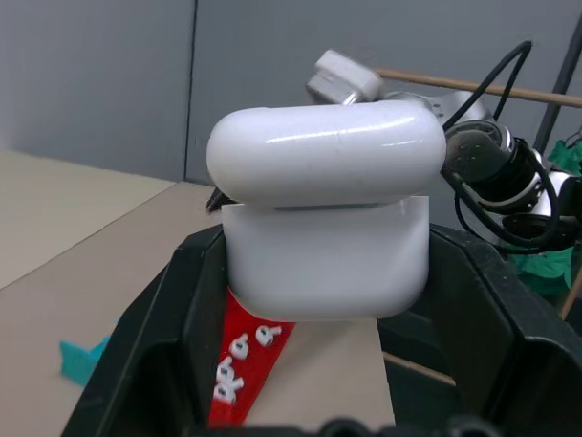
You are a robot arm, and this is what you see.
Find the distance between the spot at (122, 218) and the spot at (169, 305). Report lengths in inches.
Answer:
22.1 in
Which one is deeper in the image, the spot at (122, 218) or the spot at (225, 120)?
Answer:
The spot at (122, 218)
Given 10 in, is the spot at (92, 244) nearer the camera than that? Answer yes or no.
Answer:
No
